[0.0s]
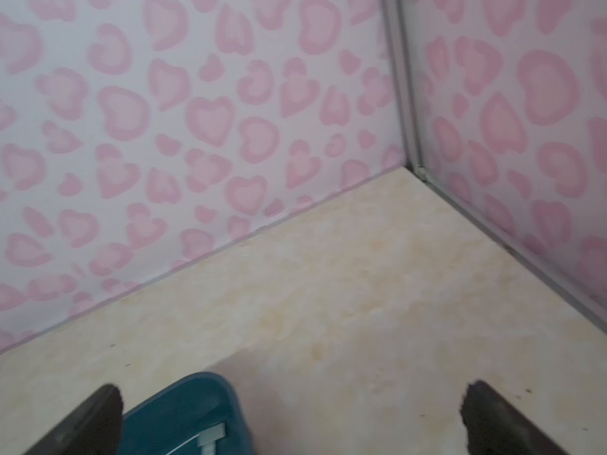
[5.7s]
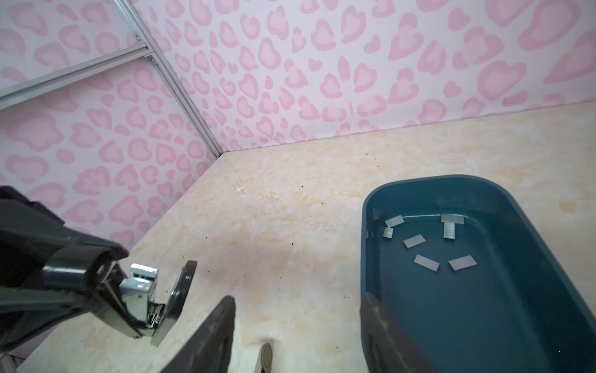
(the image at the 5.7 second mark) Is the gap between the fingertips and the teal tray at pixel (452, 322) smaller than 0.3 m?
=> yes
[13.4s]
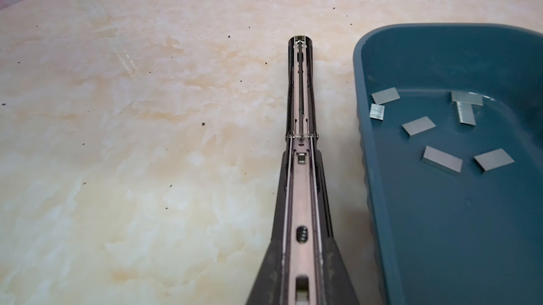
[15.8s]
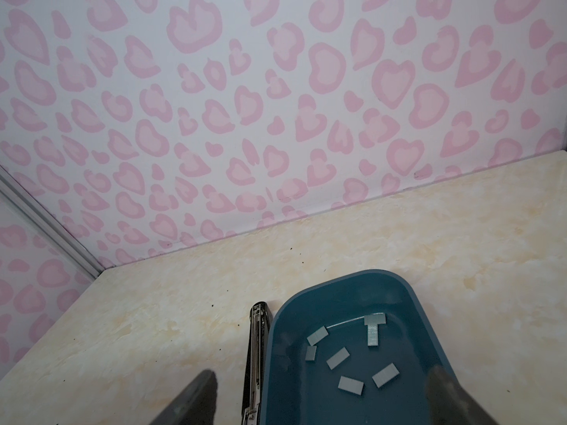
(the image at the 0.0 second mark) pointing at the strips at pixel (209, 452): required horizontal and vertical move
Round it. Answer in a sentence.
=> Before approaching the strips at pixel (209, 452), the arm must first move 0.07 m to the left and 0.26 m down.
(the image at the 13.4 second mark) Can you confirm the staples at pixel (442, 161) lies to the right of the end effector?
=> yes
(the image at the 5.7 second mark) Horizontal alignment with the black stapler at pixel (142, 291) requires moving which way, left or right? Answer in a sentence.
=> Aligning the TCP with the black stapler at pixel (142, 291) requires a shift to the left.
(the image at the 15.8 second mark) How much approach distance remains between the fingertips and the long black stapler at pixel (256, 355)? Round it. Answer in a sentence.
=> Depth-wise, along the approach, the long black stapler at pixel (256, 355) lies in front of the fingers by 0.17 m.
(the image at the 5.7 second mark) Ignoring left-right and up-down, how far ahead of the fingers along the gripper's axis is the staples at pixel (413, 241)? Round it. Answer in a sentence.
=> Ignoring sideways offset, the staples at pixel (413, 241) are ahead of the fingertips along the gripper's pointing direction by 0.17 m.
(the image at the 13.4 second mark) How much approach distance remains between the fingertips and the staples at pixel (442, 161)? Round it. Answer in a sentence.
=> The axial distance from the jaws to the staples at pixel (442, 161) is 0.09 m.
